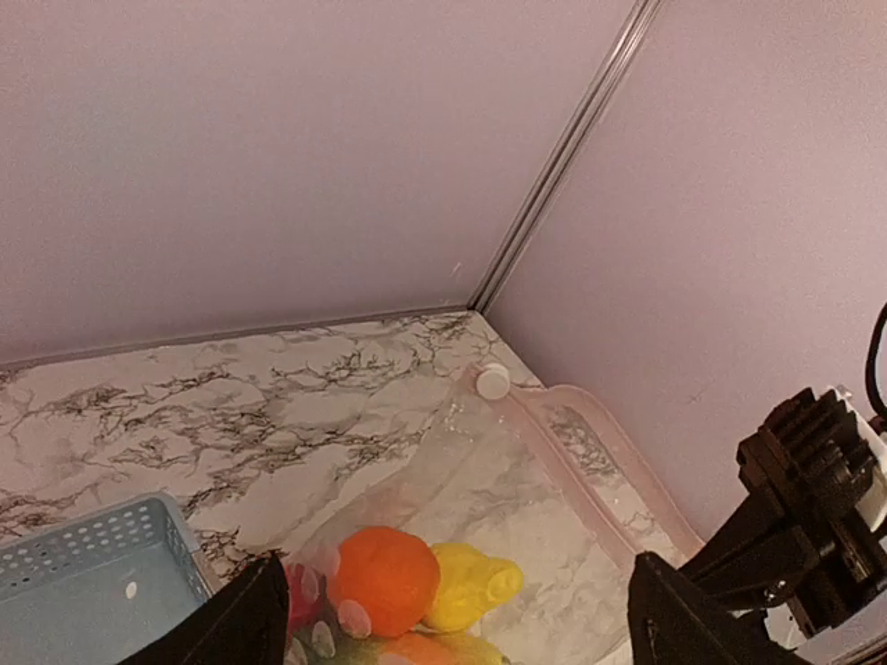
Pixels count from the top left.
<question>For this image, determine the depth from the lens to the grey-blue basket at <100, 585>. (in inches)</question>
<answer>The range from the camera to the grey-blue basket at <100, 585> is 11.9 in.</answer>
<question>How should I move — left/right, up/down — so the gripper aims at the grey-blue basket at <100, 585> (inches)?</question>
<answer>The planar move that aligns the end effector with the grey-blue basket at <100, 585> is 12.7 in to the left and 9.5 in down.</answer>
